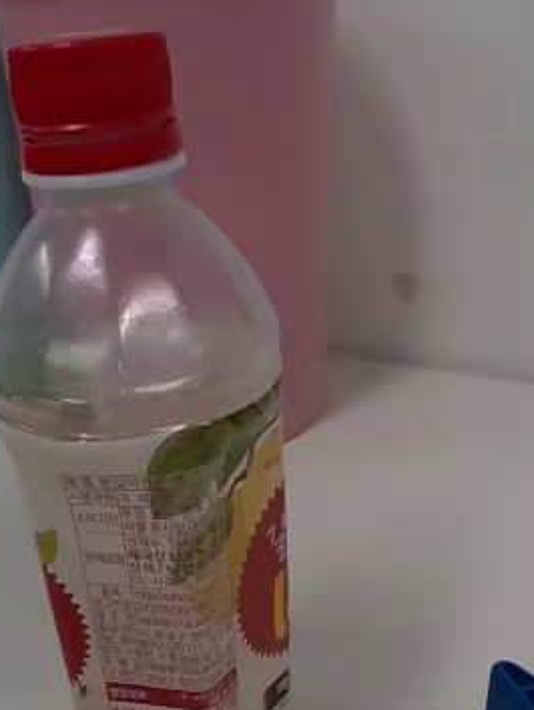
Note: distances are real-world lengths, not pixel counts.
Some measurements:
The estimated distance from pixel (276, 107) to pixel (470, 578) is 0.216 m.
Seen from the camera, pixel (282, 65) lies at a depth of 0.354 m.
The camera is separated from the pink bin at (247, 167) by 0.361 m.
For pixel (470, 578) versus the PET bottle at (145, 468), the deeper object is pixel (470, 578).
A string stretched from pixel (231, 161) to the PET bottle at (145, 468) would measure 0.226 m.
Between the pink bin at (247, 167) and pixel (336, 582), the distance is 0.183 m.
A string stretched from pixel (115, 157) to pixel (282, 65) would measure 0.224 m.
From where the picture was taken, pixel (276, 107) is about 0.359 m away.
